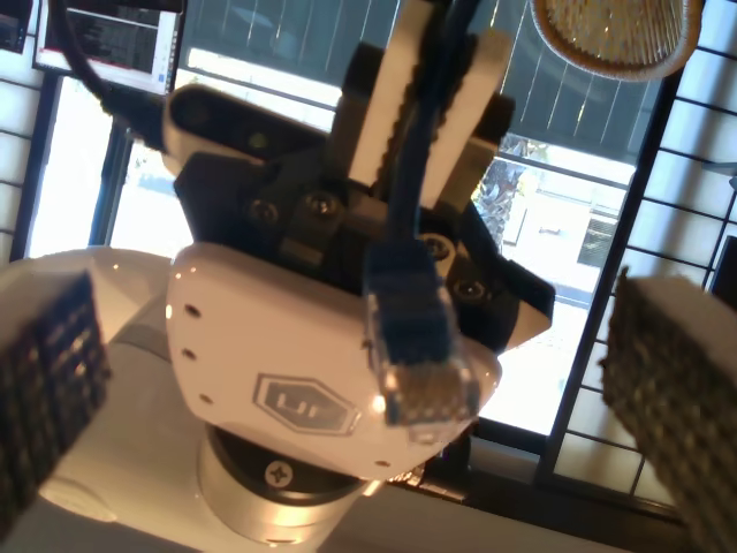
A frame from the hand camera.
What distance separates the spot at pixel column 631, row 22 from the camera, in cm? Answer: 210.9 centimetres
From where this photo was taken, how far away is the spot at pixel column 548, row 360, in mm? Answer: 2256 millimetres
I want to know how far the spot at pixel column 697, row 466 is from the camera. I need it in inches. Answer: 4.5 inches
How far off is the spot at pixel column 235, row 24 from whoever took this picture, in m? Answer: 2.415 metres
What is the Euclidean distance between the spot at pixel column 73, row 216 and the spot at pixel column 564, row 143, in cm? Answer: 177.7 centimetres
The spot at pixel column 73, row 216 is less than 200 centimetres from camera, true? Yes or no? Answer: no
